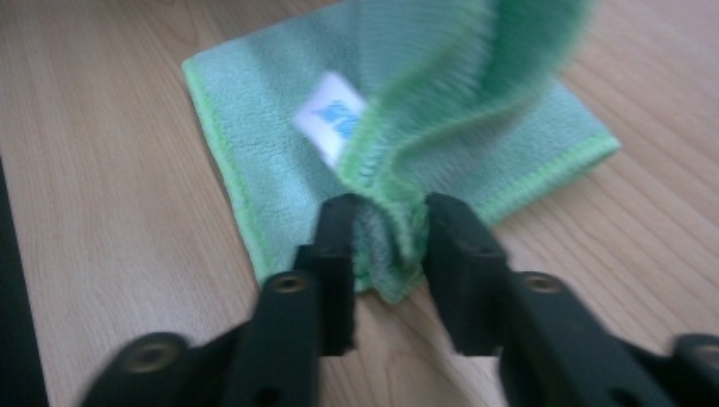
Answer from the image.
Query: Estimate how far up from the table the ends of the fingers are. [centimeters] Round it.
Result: 2
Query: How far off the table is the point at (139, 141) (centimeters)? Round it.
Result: 0
